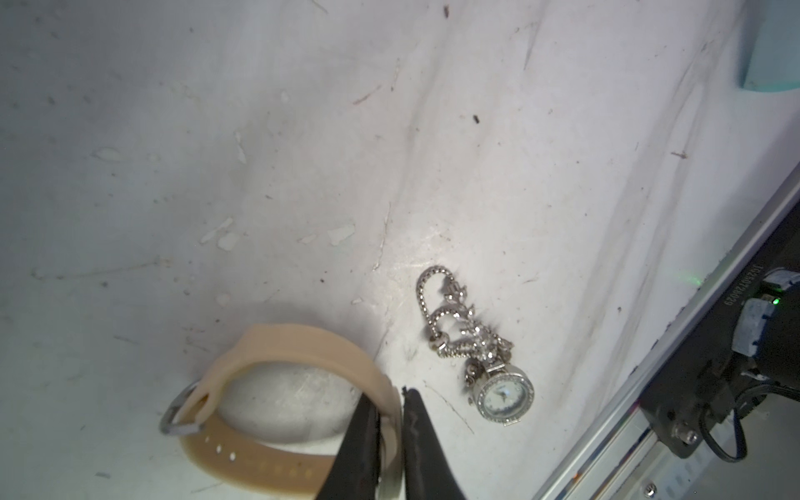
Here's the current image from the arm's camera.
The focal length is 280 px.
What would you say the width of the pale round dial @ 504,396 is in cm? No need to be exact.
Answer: 2 cm
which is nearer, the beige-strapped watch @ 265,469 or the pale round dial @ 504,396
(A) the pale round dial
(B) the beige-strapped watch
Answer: (B)
